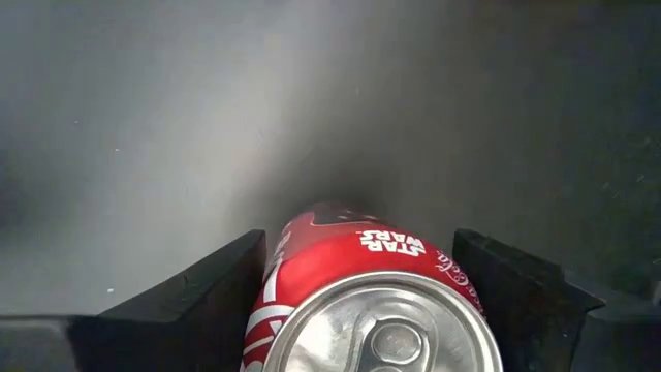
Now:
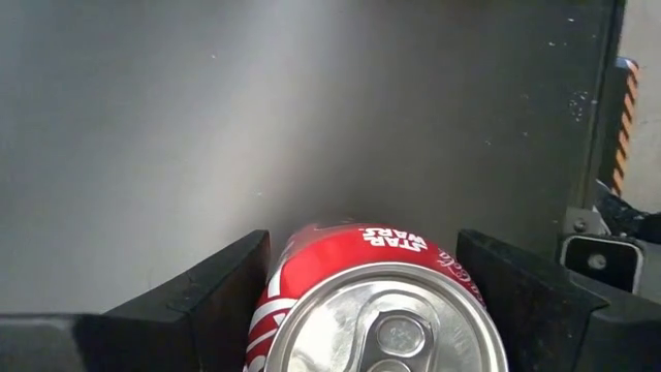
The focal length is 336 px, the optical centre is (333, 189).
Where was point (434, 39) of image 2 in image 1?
[567, 82]
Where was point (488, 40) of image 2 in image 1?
[617, 85]
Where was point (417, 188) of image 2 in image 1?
[538, 224]
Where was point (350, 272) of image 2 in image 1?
moved
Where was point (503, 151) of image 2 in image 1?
[618, 192]
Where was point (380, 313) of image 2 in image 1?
moved
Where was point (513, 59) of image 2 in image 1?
[639, 104]
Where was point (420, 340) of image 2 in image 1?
moved
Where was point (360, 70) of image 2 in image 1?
[497, 111]
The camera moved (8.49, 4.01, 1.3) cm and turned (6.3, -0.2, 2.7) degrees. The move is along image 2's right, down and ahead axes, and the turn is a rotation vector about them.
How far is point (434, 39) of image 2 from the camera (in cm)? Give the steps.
In image 1: (567, 82)
Lens distortion: small
With the camera's turn undone = (567, 82) rotated by (-6.3, 0.2, -2.7) degrees = (557, 111)
Disparity in x = 557 - 434 = 123 px
Pixels from centre = 557 - 333 = 224 px
Depth = (focal length * move right - pixels from centre * move ahead) / disparity = (336 * 8.49 - 224 * 1.3) / 123 = (2852.64 - 291.2) / 123 = 2561.44 / 123 = 20.8 cm
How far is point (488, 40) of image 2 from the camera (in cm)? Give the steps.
In image 1: (617, 85)
Lens distortion: small
With the camera's turn undone = (617, 85) rotated by (-6.3, 0.2, -2.7) degrees = (606, 111)
Disparity in x = 606 - 488 = 118 px
Pixels from centre = 606 - 333 = 273 px
Depth = (focal length * move right - pixels from centre * move ahead) / disparity = (336 * 8.49 - 273 * 1.3) / 118 = (2852.64 - 354.9) / 118 = 2497.74 / 118 = 21.2 cm
